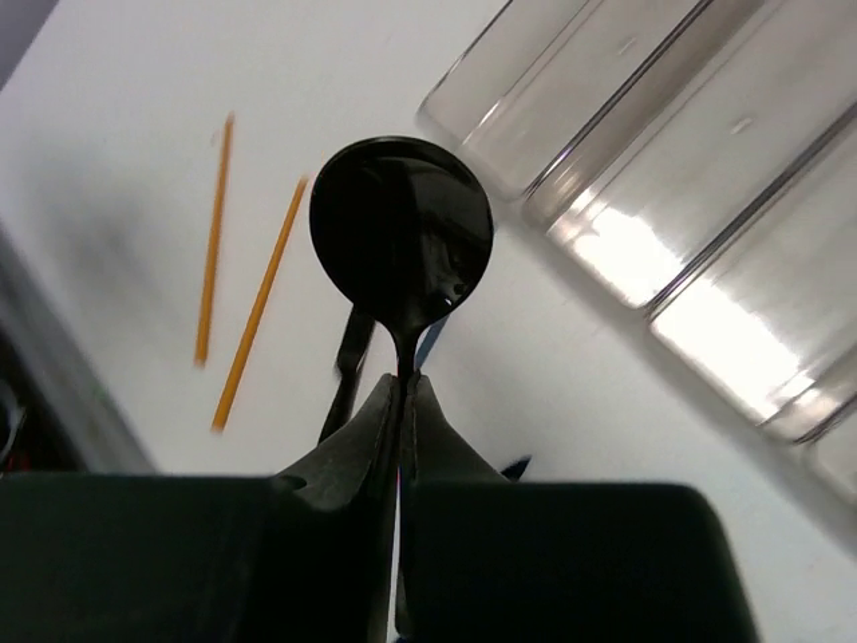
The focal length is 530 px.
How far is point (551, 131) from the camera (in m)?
0.308
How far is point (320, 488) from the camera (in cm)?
7.2
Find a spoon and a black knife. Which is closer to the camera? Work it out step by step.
Spoon: pixel (399, 210), depth: about 11.2 cm
Black knife: pixel (355, 334), depth: about 34.0 cm
Comparison: 11.2 < 34.0
Closer: spoon
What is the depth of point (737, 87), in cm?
27.5
